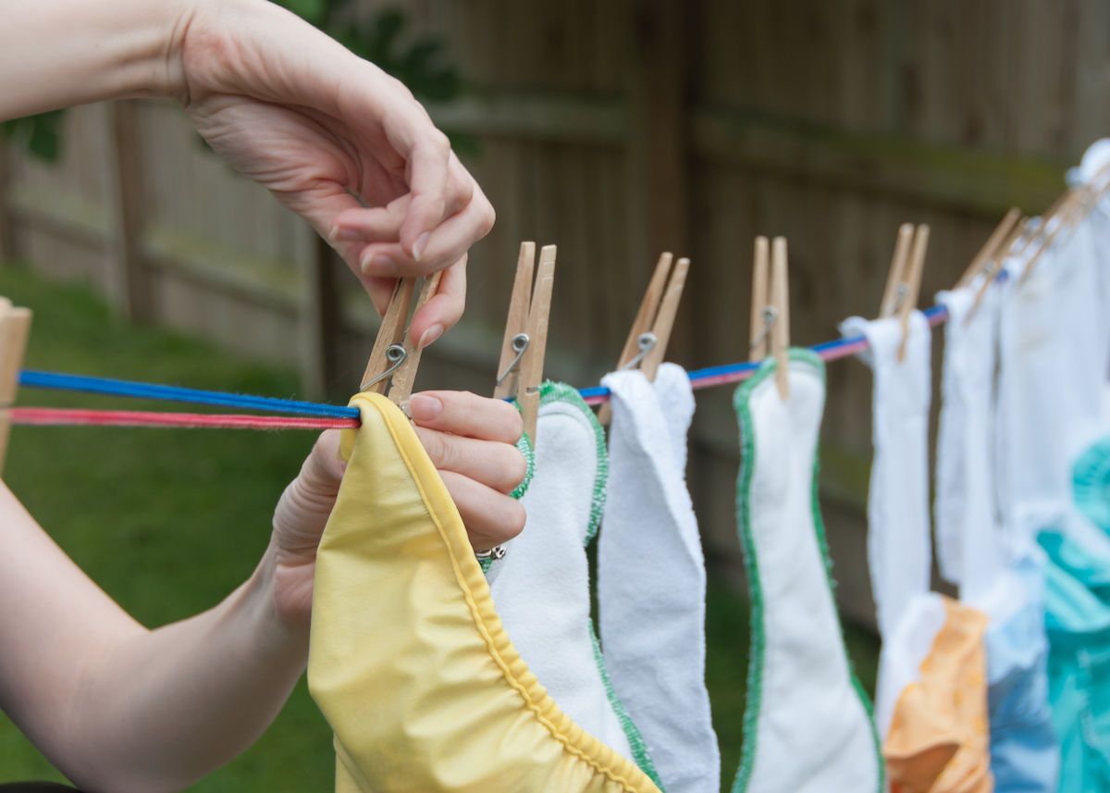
Which lies at a shorter distance from the camera: the surface at (179, 63) or the surface at (692, 611)?
The surface at (179, 63).
How far from the camera would you say the wooden clothespin at (526, 333) is?
Approximately 796 mm.
For this image, is the surface at (92, 15) less than 400 mm away from the camera? Answer yes or no.
No.
